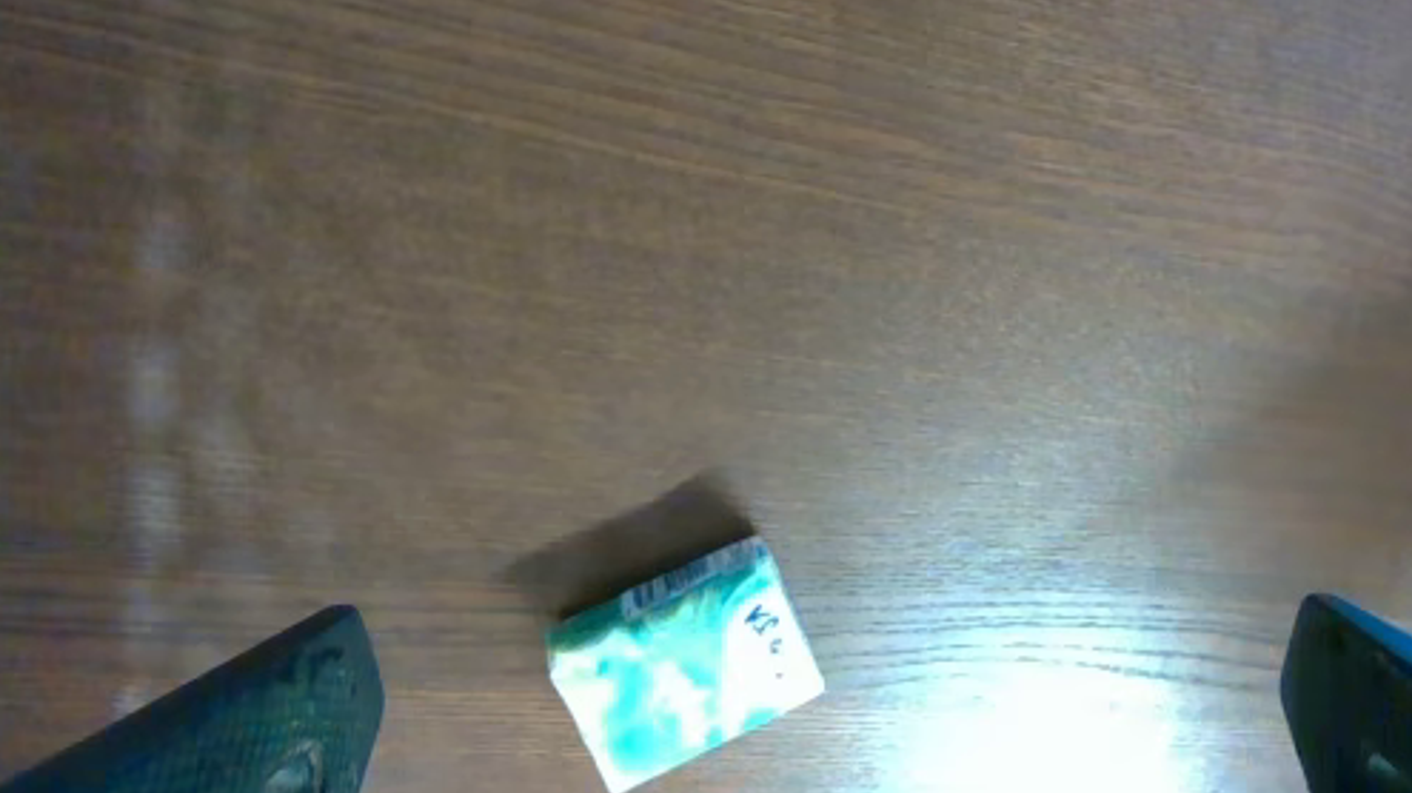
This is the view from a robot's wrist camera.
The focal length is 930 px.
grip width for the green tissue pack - 73 mm.
